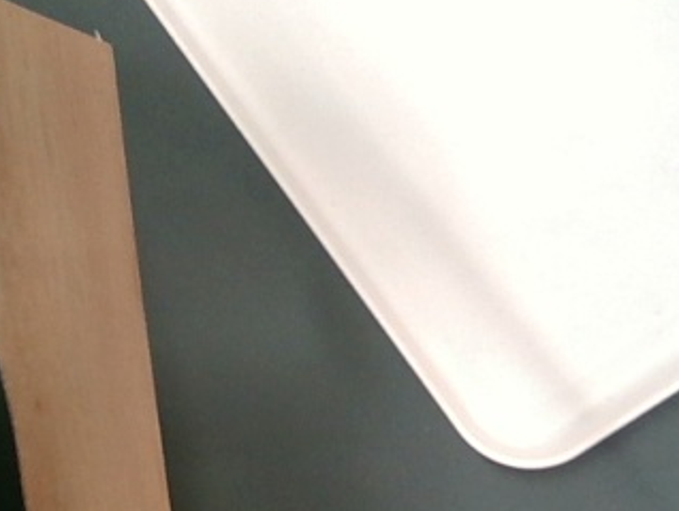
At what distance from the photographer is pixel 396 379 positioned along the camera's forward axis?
37.1 centimetres

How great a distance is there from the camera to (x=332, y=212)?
378mm

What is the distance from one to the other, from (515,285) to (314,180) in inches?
4.00

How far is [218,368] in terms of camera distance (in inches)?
15.73

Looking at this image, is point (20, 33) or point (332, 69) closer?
point (20, 33)

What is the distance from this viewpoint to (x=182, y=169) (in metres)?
0.403

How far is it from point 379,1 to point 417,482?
0.700 ft

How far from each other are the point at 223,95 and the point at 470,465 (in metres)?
0.204

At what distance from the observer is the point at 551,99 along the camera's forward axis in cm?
34.8

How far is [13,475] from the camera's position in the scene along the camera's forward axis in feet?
0.377

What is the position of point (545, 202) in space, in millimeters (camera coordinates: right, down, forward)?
(86, -22, 349)

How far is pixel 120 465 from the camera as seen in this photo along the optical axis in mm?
199

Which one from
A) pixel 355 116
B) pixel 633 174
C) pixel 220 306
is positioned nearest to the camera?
pixel 633 174

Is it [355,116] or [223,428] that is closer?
[355,116]

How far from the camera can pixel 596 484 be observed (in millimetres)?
344

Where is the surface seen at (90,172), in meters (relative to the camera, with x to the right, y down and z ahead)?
(-0.063, -0.021, 0.210)

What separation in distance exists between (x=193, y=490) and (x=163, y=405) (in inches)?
1.81

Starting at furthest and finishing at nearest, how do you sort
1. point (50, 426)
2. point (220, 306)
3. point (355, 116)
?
point (220, 306) > point (355, 116) > point (50, 426)

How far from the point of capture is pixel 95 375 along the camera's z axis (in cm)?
19.7

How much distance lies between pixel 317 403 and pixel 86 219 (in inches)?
7.95

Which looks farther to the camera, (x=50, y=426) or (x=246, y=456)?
(x=246, y=456)

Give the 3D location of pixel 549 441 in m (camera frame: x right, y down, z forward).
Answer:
(0.090, 0.080, 0.350)

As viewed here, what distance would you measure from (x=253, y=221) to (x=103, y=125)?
17.5cm
